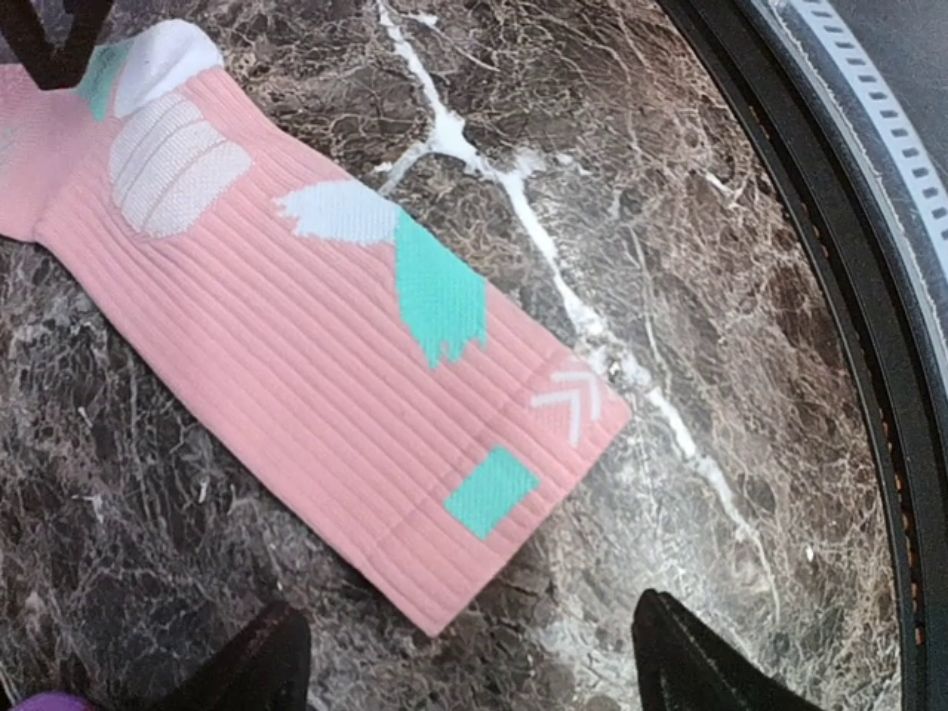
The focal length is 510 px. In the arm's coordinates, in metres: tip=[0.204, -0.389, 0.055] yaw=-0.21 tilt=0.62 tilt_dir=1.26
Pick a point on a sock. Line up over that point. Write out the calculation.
Sock: pixel (393, 399)
Spot straight below the gripper: (467, 599)
Gap right in the image ≈ -0.018 m
Gap up in the image ≈ 0.050 m
Image right, in the arm's axes = (cos(yaw), sin(yaw)) = (cos(-0.21), sin(-0.21)) = (0.978, -0.208)
Image up, in the arm's axes = (-sin(yaw), cos(yaw)) = (0.208, 0.978)
Move = gap right · image right + gap up · image up = -0.018 · (0.978, -0.208) + 0.050 · (0.208, 0.978) = (-0.007, 0.053) m
Target = tip + move = (0.204, -0.389) + (-0.007, 0.053) = (0.197, -0.336) m
Distance to move = √((-0.007)² + 0.053²) = 0.053 m
Lined up already (within 0.02 m)? 0.053 ≥ 0.02, so no
